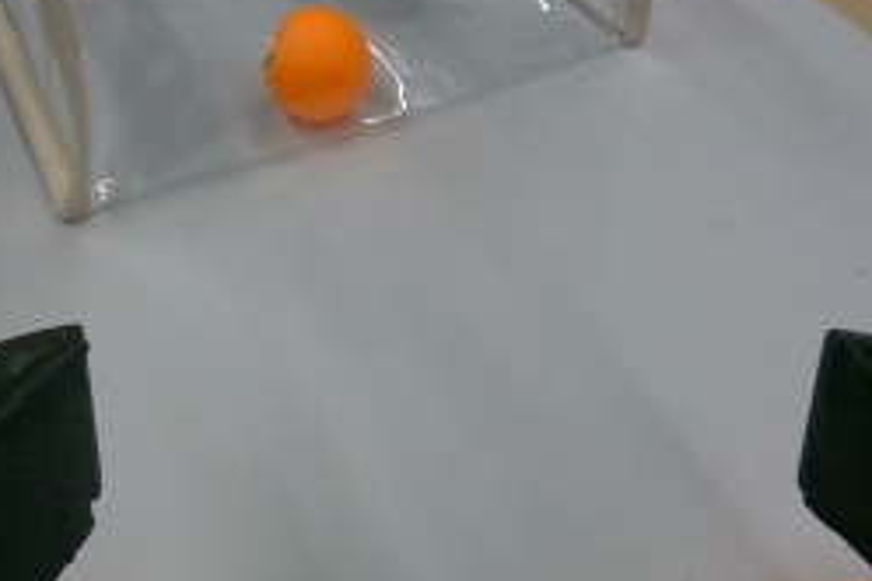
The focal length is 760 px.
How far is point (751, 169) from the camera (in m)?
0.285
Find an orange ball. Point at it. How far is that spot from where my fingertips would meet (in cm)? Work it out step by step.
Where the fingertips would meet: at (443, 368), depth ~ 11.2 cm
Orange ball: at (316, 71), depth ~ 26.2 cm
Ahead = object depth - fingertip depth = 26.2 - 11.2 = 15.0 cm
Right of the fingertips ~ -3.1 cm
Down from the fingertips ~ -9.2 cm
Distance = sqrt(ahead**2 + right**2 + down**2) = sqrt(15.0**2 + (-3.1)**2 + (-9.2)**2) = 17.9 cm
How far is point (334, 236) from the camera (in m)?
0.258
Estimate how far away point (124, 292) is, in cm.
24.2
